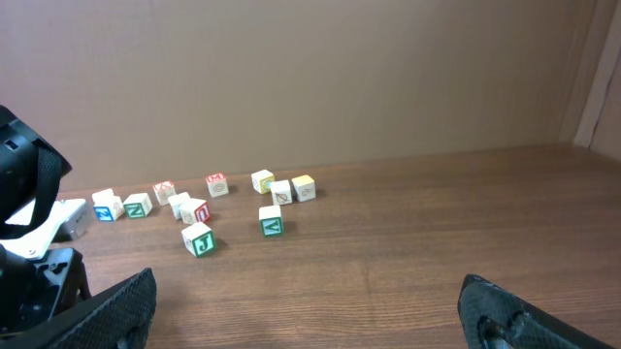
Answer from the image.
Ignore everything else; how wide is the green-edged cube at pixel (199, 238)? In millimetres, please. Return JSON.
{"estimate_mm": 35}

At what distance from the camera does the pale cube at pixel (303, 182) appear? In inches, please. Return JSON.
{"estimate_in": 20.3}

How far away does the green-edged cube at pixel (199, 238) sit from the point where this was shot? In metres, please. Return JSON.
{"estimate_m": 0.407}

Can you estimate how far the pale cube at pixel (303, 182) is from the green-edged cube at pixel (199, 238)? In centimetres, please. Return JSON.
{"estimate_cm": 18.5}

